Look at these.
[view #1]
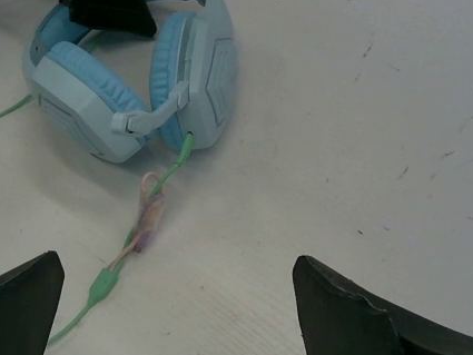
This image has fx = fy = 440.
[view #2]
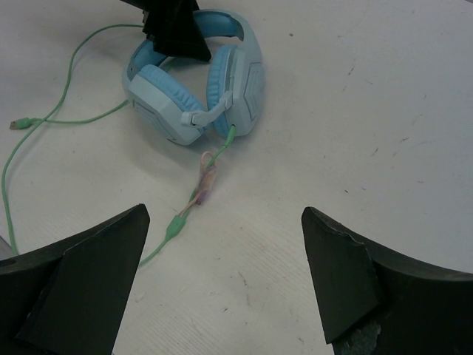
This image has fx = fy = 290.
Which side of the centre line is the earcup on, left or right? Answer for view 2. left
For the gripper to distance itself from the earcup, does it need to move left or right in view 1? right
